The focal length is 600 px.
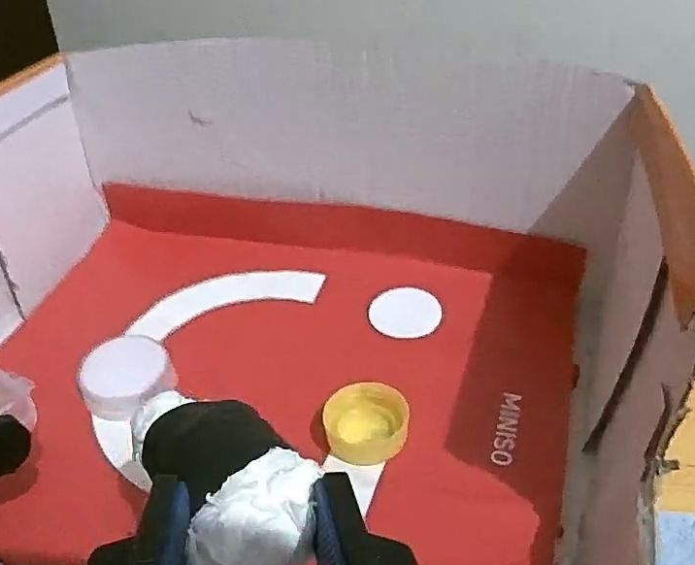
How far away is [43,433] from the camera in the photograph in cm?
21.4

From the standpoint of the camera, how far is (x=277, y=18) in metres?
1.244

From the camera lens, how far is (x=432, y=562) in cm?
17.1

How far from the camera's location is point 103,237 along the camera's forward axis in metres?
0.325

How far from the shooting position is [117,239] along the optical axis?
32.2cm

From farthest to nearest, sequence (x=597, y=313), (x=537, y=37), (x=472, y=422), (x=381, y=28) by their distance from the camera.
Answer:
(x=381, y=28) > (x=537, y=37) > (x=597, y=313) > (x=472, y=422)

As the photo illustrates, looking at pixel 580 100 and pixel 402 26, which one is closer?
pixel 580 100

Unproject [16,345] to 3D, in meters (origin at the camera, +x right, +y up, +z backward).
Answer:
(-0.159, -0.028, -0.257)

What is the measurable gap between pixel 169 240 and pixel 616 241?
22.7 centimetres

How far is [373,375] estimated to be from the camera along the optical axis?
241mm

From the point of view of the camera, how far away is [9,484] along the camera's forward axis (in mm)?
191

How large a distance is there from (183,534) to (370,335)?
16.4cm

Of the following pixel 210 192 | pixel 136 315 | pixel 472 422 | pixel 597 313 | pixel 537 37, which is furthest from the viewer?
pixel 537 37

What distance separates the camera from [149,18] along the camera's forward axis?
4.330 feet

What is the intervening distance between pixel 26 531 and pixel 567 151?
0.256 meters

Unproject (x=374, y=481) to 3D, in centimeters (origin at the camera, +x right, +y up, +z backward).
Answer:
(1.0, -6.7, -19.8)

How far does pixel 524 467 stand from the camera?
20.0 cm

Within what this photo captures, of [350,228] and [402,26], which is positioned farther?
[402,26]

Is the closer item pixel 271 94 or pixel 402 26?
pixel 271 94

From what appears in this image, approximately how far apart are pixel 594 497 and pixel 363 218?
0.541 ft

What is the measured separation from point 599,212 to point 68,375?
0.798ft

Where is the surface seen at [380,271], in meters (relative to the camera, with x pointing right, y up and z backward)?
(0.016, 0.006, -0.290)

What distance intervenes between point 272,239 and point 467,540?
185 millimetres
